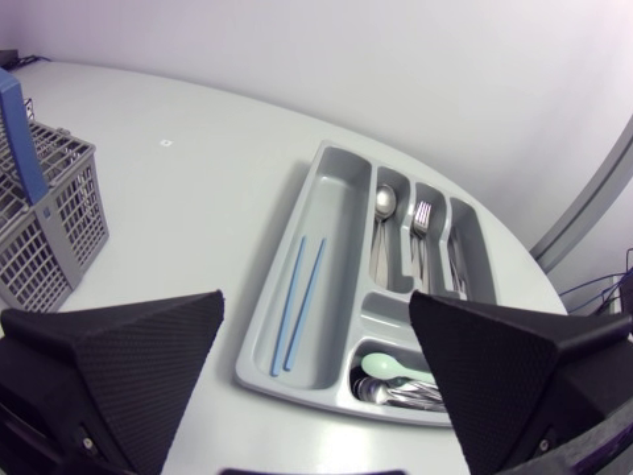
### I need the depth offset of the surface at <194, 206> relative to the pale green spoon at <388, 366>, please. (in m)
0.103 metres

### How much farther from the camera is the surface at <234, 28> than the tray at <332, 198>, in m?
0.073 metres

### I need the actual distance from the tray at <332, 198> to the pale green spoon at <388, 366>, not the on-screen one. (in m)
0.265 metres

### Estimate how far from the lens the surface at <210, 50> is. (in m)
0.559 metres

